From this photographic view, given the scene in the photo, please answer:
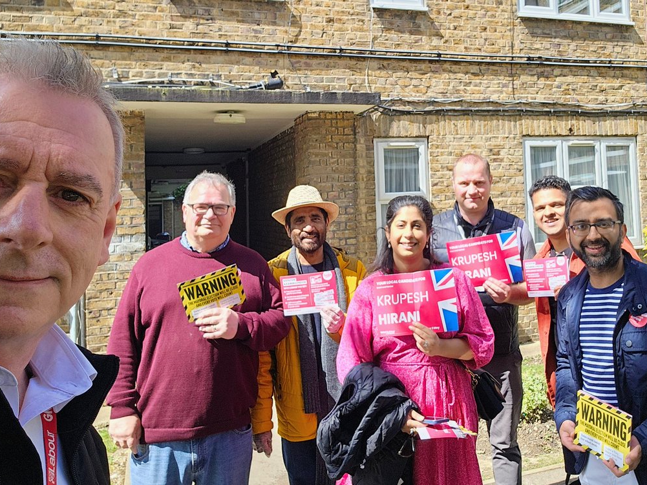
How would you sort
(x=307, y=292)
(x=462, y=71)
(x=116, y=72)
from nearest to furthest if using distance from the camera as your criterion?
1. (x=307, y=292)
2. (x=116, y=72)
3. (x=462, y=71)

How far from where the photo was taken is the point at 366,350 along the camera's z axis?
117 inches

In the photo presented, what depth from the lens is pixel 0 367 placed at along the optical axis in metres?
1.15

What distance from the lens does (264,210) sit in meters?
10.8

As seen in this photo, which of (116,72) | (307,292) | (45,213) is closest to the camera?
(45,213)

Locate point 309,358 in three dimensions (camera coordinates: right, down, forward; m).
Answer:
(-0.09, 0.77, 3.49)

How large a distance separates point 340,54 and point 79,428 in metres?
7.82

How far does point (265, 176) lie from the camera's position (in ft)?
35.2

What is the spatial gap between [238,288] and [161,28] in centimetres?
593

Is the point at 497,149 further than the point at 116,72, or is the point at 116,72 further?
the point at 497,149

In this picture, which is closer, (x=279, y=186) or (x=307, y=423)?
(x=307, y=423)

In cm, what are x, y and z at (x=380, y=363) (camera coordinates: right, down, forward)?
(33, 69, 302)

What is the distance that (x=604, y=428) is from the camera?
2.56 metres

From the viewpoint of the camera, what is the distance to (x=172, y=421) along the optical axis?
2.94 meters

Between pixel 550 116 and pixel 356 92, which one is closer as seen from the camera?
pixel 356 92

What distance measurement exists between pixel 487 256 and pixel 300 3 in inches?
240

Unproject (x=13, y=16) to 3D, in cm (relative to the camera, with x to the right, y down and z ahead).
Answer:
(-421, -307, 711)

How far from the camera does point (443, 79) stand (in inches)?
347

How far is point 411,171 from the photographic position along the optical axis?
28.8 feet

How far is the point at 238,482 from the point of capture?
306 cm

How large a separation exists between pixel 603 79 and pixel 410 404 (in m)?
9.08

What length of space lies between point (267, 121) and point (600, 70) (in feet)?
19.9

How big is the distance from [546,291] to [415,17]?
6.52 meters
